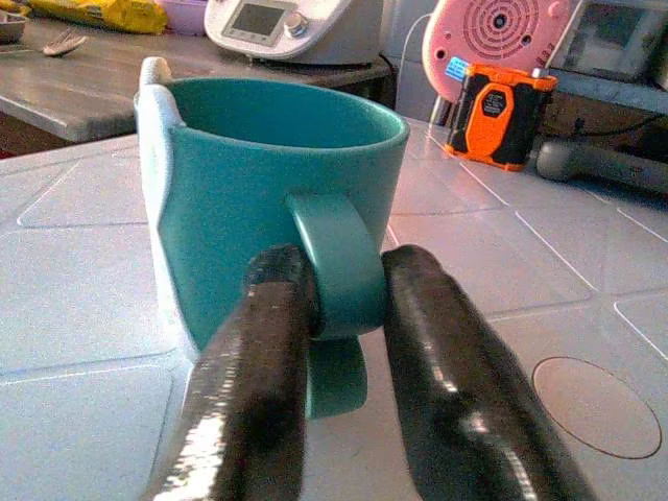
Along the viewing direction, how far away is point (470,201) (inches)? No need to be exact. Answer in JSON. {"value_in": 13}
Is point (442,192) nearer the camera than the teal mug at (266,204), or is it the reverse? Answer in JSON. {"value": "teal mug at (266,204)"}
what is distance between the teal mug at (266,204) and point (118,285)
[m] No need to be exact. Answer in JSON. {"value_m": 0.11}
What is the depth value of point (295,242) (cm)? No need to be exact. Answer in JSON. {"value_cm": 11}
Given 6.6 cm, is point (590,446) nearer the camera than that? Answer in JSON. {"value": false}
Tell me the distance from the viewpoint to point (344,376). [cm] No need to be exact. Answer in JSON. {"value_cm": 10}
